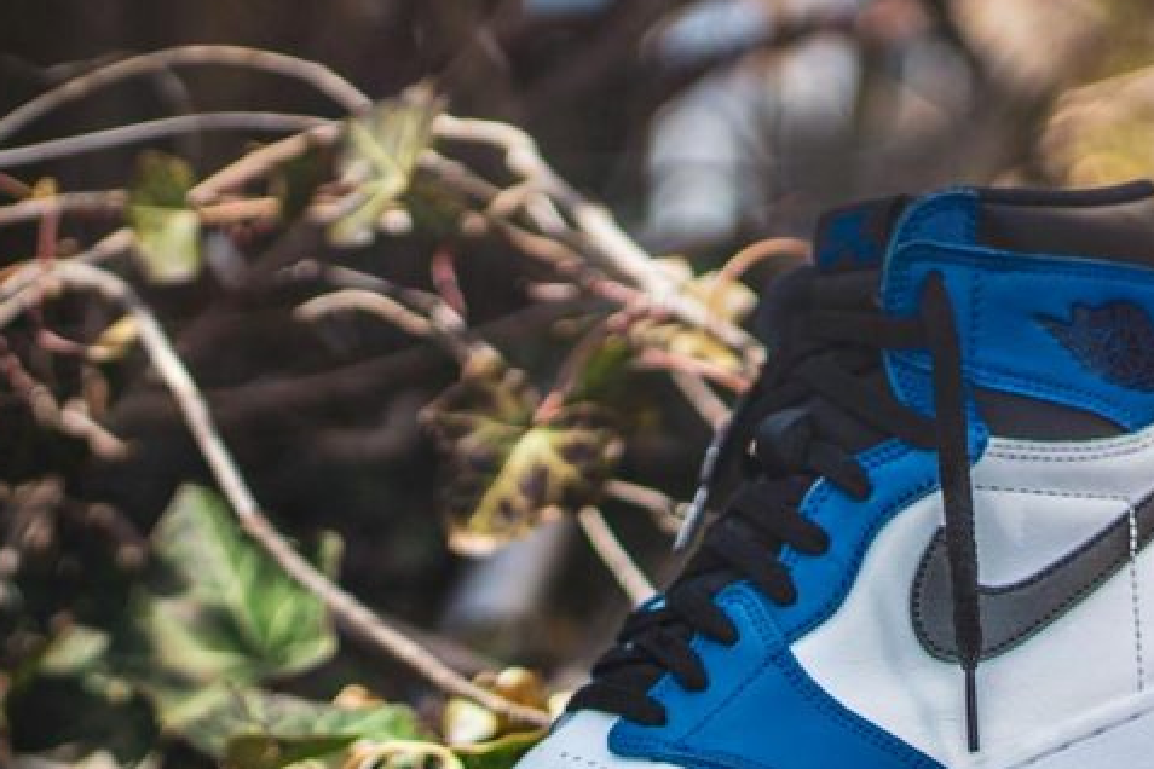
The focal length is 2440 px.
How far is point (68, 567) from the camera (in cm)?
84.0
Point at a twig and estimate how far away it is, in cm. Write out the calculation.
Location: (252, 511)
Edge pixels: (54, 264), (516, 724)
Size in the image = √((516 − 54)² + (724 − 264)²) = 652 px
True size ≈ 20.3 cm
Depth = focal length × true size / size in the image = 2440 × 20.3 / 652 = 76.0 cm
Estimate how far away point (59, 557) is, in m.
0.849
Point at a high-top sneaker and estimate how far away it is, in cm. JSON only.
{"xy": [908, 620], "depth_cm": 64.4}
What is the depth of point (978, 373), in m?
0.653
